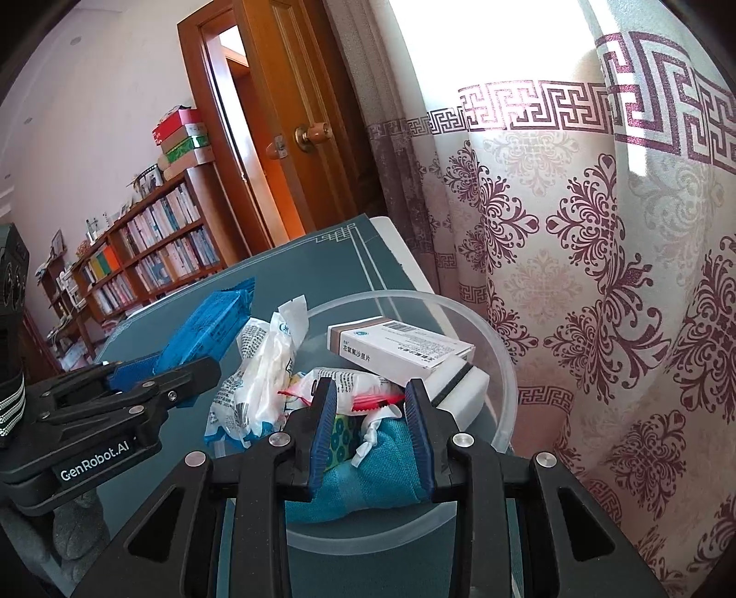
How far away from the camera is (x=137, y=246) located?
1271 millimetres

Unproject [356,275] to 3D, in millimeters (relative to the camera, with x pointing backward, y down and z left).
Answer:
(-388, -50, 16)

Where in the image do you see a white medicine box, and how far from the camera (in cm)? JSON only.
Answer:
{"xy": [400, 349], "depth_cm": 18.0}

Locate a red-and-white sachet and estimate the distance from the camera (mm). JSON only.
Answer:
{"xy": [359, 386], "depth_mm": 164}

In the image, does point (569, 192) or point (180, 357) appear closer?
point (180, 357)

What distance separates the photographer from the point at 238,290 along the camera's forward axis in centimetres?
17.1

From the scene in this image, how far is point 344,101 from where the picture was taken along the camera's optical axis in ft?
2.47

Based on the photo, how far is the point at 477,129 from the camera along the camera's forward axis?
22.0 cm

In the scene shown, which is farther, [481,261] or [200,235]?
[200,235]

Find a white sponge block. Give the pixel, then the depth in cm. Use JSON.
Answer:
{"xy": [464, 391], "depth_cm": 14.5}

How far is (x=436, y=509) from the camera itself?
11.0 centimetres

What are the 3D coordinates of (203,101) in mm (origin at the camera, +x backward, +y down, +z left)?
(-956, -1075, 843)

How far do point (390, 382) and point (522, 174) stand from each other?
8.71 inches

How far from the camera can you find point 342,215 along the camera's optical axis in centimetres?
76.4

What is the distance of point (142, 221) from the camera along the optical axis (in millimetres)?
1180

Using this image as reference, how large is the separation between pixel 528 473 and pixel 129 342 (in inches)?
27.96

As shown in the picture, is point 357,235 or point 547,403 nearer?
point 547,403

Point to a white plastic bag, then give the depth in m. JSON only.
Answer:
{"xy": [262, 382], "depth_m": 0.184}

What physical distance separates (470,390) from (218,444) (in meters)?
0.18

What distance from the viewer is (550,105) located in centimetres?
15.9

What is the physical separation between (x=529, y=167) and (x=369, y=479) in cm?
27.8
